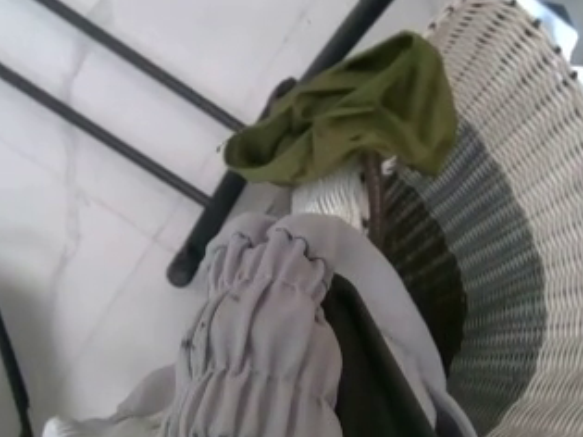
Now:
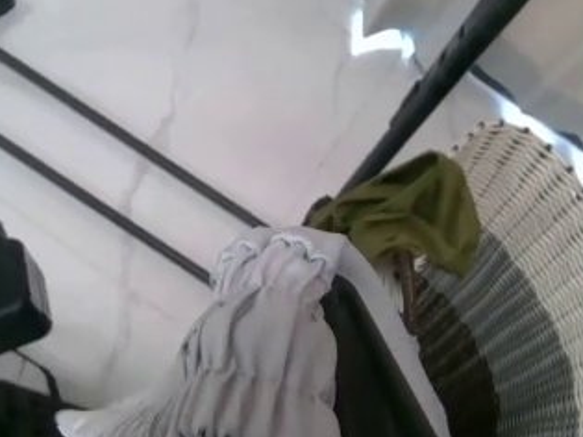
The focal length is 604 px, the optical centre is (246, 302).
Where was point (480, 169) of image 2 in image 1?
[458, 49]
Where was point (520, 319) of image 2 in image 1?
[493, 215]
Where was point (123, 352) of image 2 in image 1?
[72, 256]
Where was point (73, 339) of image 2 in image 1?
[13, 244]
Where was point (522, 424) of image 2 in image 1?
[489, 325]
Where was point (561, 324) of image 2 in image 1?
[536, 222]
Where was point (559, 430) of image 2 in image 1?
[527, 332]
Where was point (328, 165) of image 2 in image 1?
[294, 38]
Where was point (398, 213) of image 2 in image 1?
[366, 107]
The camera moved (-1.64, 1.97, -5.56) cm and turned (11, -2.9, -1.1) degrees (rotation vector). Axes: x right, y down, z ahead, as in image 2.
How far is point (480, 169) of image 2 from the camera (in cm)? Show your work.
Match in image 1: (458, 49)
Lens distortion: small
Without the rotation = (458, 49) rotated by (-11, 2.9, 1.1) degrees = (483, 177)
Shift in y = 177 − 169 = 8 px, too small to triangulate
Depth by eye ≈ 74.4 cm
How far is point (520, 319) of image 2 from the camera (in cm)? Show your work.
Match in image 1: (493, 215)
Lens distortion: small
Without the rotation = (493, 215) rotated by (-11, 2.9, 1.1) degrees = (528, 336)
Shift in y = 336 − 319 = 17 px
Pixels from centre = 336 − 302 = 34 px
Depth = (focal length × move down − pixels from centre × move ahead) / shift = (604 × 1.97 − 34 × (-5.56)) / 17 = (1189.88 − (-189.04)) / 17 = 1378.92 / 17 = 81.1 cm
